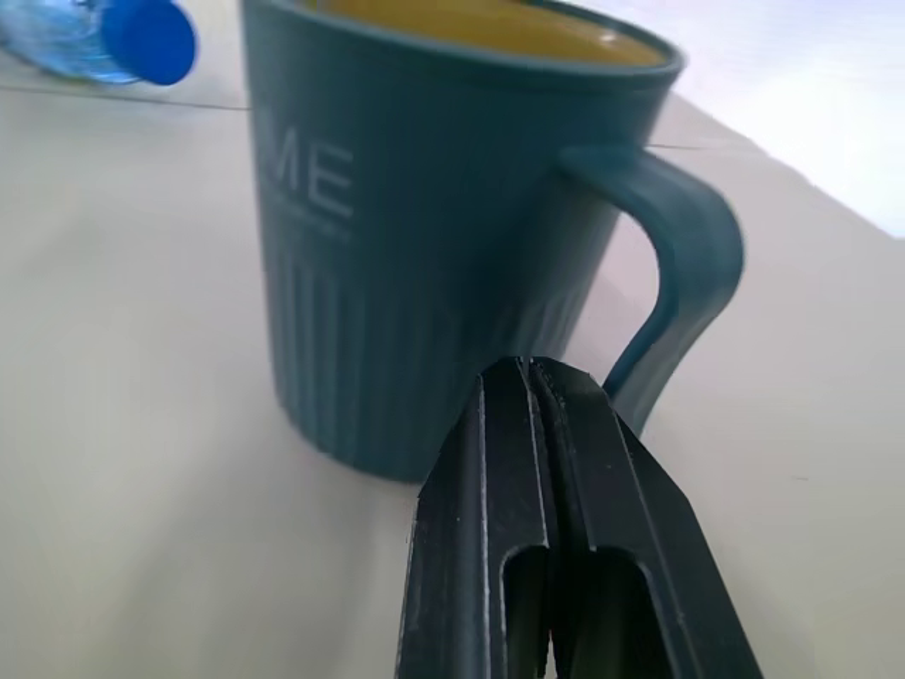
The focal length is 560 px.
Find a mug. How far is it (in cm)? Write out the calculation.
Pixel: (422, 286)
Edge pixels: (262, 246), (729, 208)
Size in pixels = √((729 − 262)² + (246 − 208)²) = 469 px
Real size ≈ 8.2 cm
Depth = focal length × real size / size in pixels = 560 × 8.2 / 469 = 9.8 cm
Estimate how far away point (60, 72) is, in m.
0.26
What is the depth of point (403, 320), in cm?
10.0
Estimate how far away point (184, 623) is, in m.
0.10
